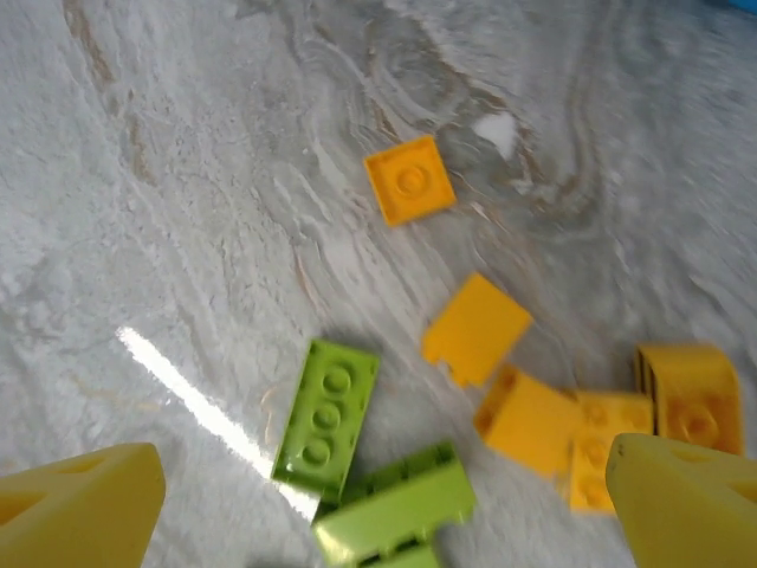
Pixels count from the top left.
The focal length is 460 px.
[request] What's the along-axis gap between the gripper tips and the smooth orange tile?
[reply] The smooth orange tile is 98mm ahead.
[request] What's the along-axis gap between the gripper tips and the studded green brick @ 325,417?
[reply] The studded green brick @ 325,417 is 88mm ahead.
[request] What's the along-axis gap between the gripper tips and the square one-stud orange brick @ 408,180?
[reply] The square one-stud orange brick @ 408,180 is 133mm ahead.
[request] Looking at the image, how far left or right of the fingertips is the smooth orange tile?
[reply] Around 40mm right.
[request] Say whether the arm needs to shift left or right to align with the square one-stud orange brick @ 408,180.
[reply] Going by the photo, right.
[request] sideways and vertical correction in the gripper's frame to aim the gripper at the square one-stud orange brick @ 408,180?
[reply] It's 12mm right and 27mm up in the gripper's frame.
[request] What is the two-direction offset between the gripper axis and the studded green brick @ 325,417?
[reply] To line the gripper up with the studded green brick @ 325,417 in its own frame, it should move 24mm left and 66mm down.
